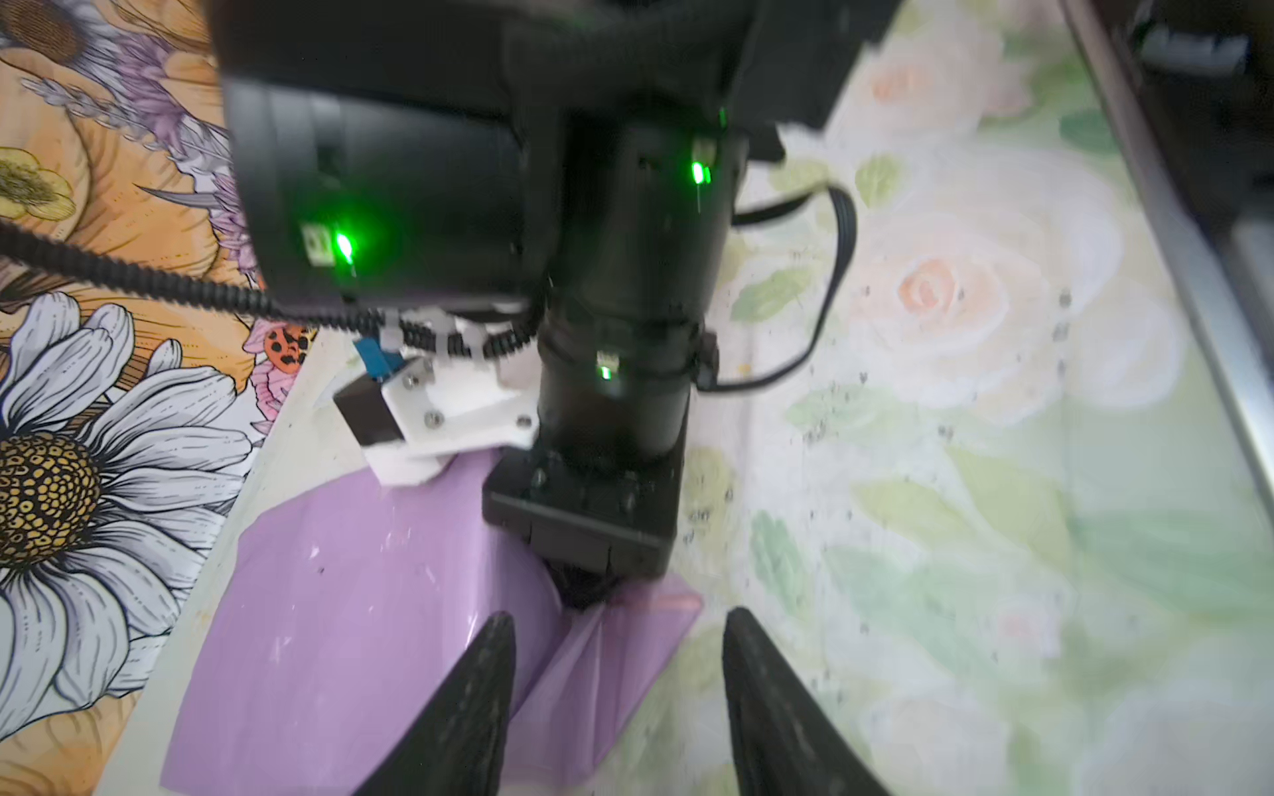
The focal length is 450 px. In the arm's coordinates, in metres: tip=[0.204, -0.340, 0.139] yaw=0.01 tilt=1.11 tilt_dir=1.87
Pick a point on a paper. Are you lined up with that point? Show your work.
Paper: at (346, 621)
Spot straight below the gripper: (766, 662)
Offset right in the image ≈ -0.169 m
Offset up in the image ≈ 0.018 m
Image right, in the arm's axes = (cos(yaw), sin(yaw)) = (cos(0.01), sin(0.01)) = (1.000, 0.010)
Image up, in the arm's axes = (-sin(yaw), cos(yaw)) = (-0.010, 1.000)
Move = offset right · image right + offset up · image up = -0.169 · (1.000, 0.010) + 0.018 · (-0.010, 1.000) = (-0.169, 0.016) m
Target = tip + move = (0.204, -0.340) + (-0.169, 0.016) = (0.035, -0.324) m
Length of the move = √((-0.169)² + 0.016²) = 0.170 m
Lined up (within 0.02 m)? 0.170 ≥ 0.02, so no
